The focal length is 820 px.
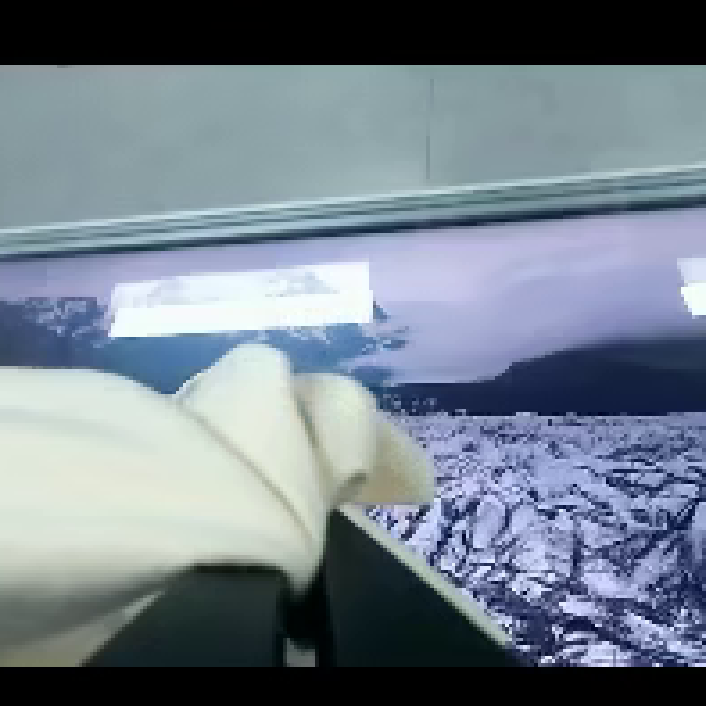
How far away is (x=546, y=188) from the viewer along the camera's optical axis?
0.91 metres

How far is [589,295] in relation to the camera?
0.85m

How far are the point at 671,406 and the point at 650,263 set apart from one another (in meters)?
0.15

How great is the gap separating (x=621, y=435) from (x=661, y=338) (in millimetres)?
109

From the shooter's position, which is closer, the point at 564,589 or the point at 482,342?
the point at 564,589

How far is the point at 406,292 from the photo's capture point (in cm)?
88.1

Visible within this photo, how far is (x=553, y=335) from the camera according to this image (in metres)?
0.85

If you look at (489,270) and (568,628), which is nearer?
(568,628)

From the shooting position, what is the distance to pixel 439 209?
0.91m

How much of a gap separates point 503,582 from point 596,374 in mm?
242

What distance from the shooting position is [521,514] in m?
0.75

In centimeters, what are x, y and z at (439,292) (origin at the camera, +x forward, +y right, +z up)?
(87.7, 8.9, 6.3)

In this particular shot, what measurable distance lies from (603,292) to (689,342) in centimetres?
9.3

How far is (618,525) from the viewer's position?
729 mm

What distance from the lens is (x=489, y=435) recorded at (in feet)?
2.65

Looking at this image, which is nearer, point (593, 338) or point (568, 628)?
point (568, 628)

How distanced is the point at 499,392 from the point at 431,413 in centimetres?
7.2

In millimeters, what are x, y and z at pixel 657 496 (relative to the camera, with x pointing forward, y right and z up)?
(742, 266, -127)

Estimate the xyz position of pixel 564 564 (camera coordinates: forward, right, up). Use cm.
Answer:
(70.9, 18.0, -18.1)

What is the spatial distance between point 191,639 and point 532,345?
78.0 cm

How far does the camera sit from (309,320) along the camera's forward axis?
0.86m
